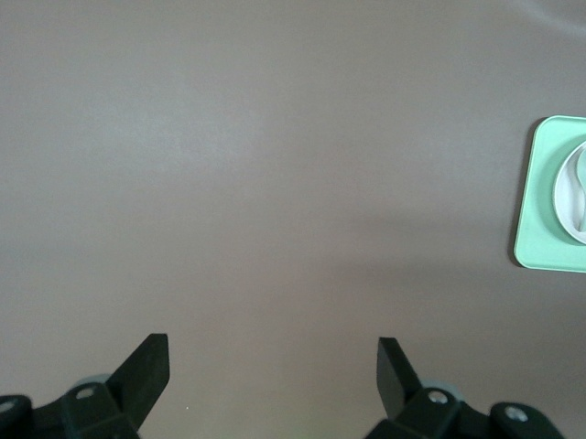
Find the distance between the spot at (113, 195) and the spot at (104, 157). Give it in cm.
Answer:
6.5 cm
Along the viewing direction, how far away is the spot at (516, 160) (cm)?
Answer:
61.2 cm
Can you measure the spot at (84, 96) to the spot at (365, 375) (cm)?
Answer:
70.1 cm
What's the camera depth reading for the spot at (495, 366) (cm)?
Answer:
66.1 cm
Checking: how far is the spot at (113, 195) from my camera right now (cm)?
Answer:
61.5 cm
